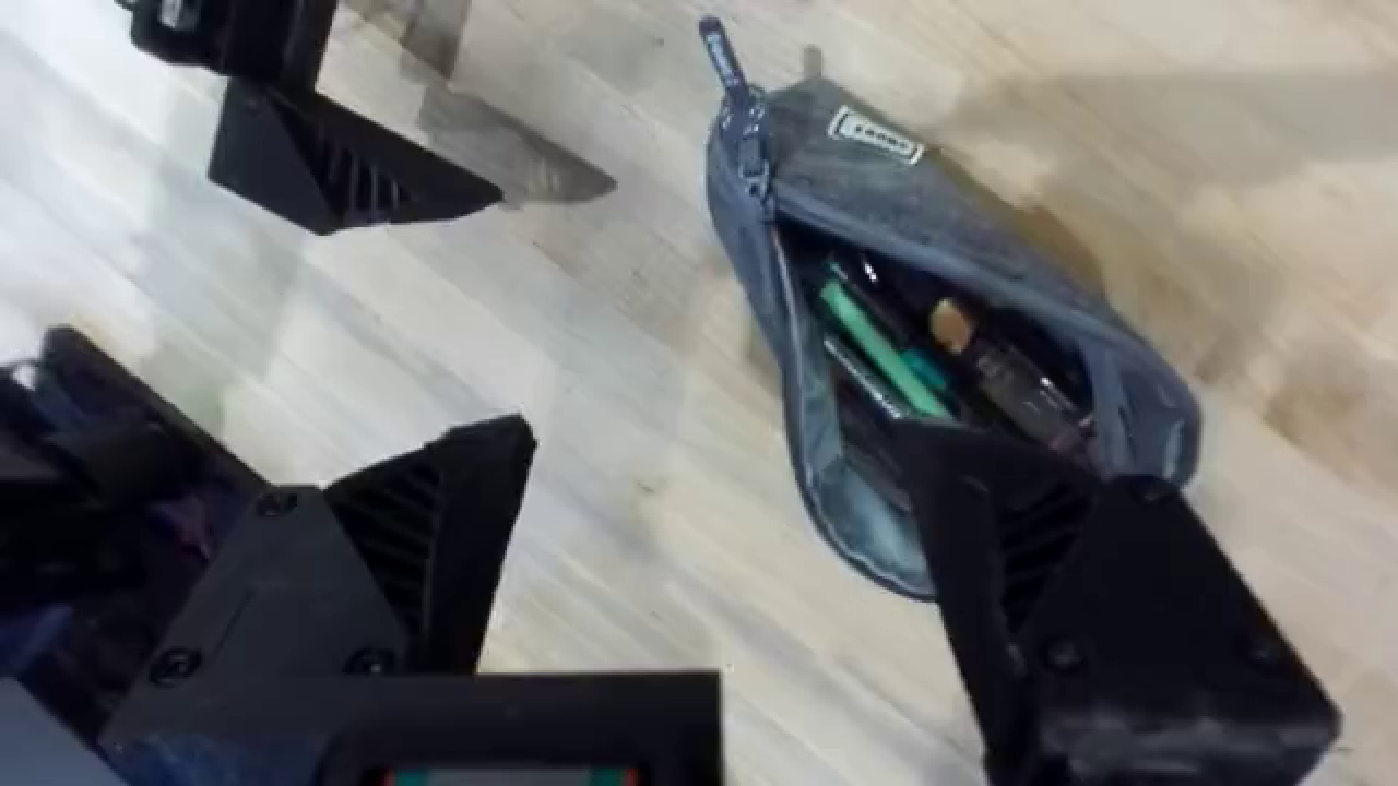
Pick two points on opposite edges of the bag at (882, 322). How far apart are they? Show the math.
Real span ≈ 11.0 cm
Opposite edges: (788, 435), (980, 208)
Apparent span = √((980 − 788)² + (435 − 208)²) = 297 px
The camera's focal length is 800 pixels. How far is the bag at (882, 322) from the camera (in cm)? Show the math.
Distance from the camera = focal length × real span / apparent span = 800 × 11.0 / 297 = 29.6 cm
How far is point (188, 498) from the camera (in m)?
0.524
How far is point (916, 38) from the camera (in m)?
0.338
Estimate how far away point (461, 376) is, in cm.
45.2
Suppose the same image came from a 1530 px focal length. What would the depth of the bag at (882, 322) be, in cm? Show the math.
Distance from the camera = focal length × real span / apparent span = 1530 × 11.0 / 297 = 56.7 cm
